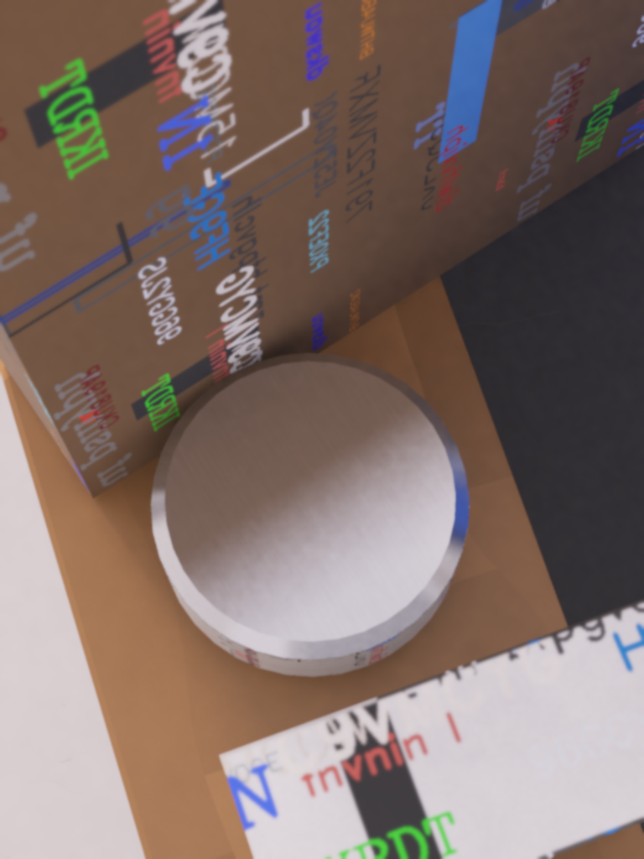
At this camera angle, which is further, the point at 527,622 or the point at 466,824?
the point at 527,622

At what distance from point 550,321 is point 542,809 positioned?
22.3 centimetres

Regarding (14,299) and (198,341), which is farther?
(198,341)

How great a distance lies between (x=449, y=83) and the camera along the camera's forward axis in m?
0.348

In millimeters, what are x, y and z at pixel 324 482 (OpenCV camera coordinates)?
(1, 14, 403)

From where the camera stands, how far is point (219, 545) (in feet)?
1.305

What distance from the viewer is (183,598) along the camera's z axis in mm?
397

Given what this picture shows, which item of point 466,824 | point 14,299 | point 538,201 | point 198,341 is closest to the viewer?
point 466,824

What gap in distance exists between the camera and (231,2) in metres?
0.265

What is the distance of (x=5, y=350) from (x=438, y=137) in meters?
0.119

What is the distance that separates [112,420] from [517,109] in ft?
0.430

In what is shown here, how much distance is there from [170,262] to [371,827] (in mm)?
139

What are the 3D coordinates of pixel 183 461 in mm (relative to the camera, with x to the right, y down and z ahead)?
(-37, 9, 405)

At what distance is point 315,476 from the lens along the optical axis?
40.4 cm

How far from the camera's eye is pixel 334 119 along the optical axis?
328 millimetres

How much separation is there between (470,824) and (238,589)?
148 millimetres

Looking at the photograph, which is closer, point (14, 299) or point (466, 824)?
point (466, 824)

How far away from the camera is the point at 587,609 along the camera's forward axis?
1.401 ft

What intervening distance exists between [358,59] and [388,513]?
0.133 metres

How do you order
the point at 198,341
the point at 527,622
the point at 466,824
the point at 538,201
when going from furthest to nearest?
the point at 538,201, the point at 527,622, the point at 198,341, the point at 466,824

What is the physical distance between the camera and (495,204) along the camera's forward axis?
0.436 metres

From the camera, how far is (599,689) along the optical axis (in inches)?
10.35

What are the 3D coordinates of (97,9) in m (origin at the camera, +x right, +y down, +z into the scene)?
(-0.036, -0.067, 0.243)
